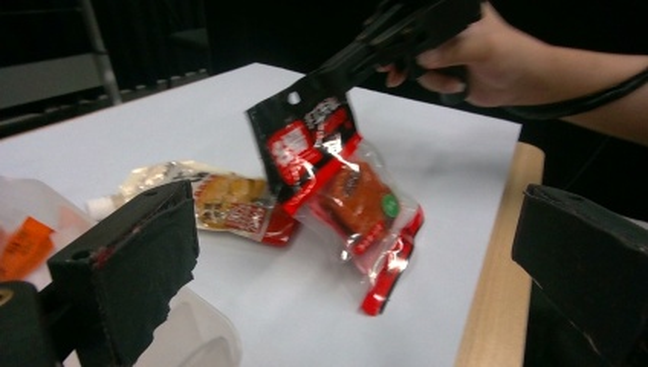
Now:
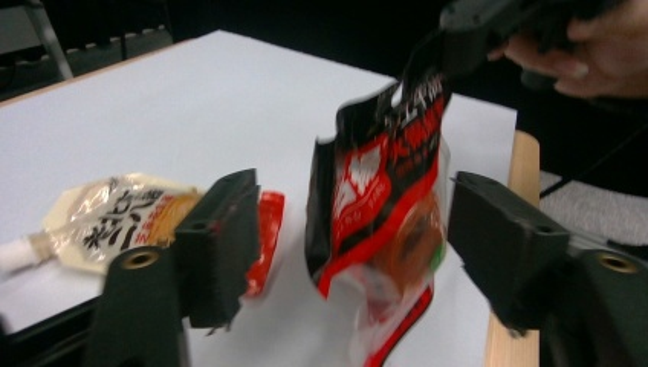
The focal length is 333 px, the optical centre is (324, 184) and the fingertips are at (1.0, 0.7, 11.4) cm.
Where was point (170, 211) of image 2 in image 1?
[215, 185]
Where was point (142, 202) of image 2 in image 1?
[193, 179]
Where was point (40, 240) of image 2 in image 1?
[118, 200]
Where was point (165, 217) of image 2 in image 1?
[211, 188]
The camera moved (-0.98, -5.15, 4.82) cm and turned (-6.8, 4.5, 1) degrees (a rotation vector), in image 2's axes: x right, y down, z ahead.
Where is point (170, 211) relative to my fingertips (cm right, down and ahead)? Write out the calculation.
Match in image 1: (215, 185)
Lens distortion: small
With the camera's turn undone = (215, 185) rotated by (6.8, -4.5, -1) degrees = (184, 147)
Shift in y = 147 - 211 = -64 px
Pixels from centre = 147 - 184 = -37 px
Depth = (focal length * move down - pixels from centre * move ahead) / shift = (333 * (-5.15) - (-37) * 4.82) / (-64) = (-1714.95 - (-178.34)) / (-64) = -1536.61 / (-64) = 24.0 cm
Right of the camera = (x - centre x) * depth / focal length = (170 - 324) * 24.0 / 333 = -11.1 cm
Down from the camera = (y - centre y) * depth / focal length = (211 - 184) * 24.0 / 333 = 1.9 cm
From the fingertips = (right, down, depth) - fingertips = (-11.1, 1.9, 24.0) - (1.0, 0.7, 11.4) = (-12.1, 1.2, 12.6) cm
Would the fingertips close on that exact spot? no
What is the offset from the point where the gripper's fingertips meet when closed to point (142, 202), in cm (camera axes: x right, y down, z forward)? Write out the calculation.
Match in image 1: (193, 179)
Lens distortion: small
With the camera's turn undone = (193, 179) rotated by (6.8, -4.5, -1) degrees = (160, 141)
Shift in y = 141 - 202 = -61 px
Pixels from centre = 141 - 184 = -43 px
Depth = (focal length * move down - pixels from centre * move ahead) / shift = (333 * (-5.15) - (-43) * 4.82) / (-61) = (-1714.95 - (-207.26)) / (-61) = -1507.69 / (-61) = 24.7 cm
Right of the camera = (x - centre x) * depth / focal length = (142 - 324) * 24.7 / 333 = -13.5 cm
Down from the camera = (y - centre y) * depth / focal length = (202 - 184) * 24.7 / 333 = 1.3 cm
From the fingertips = (right, down, depth) - fingertips = (-13.5, 1.3, 24.7) - (1.0, 0.7, 11.4) = (-14.5, 0.6, 13.3) cm
Would the fingertips close on that exact spot? no
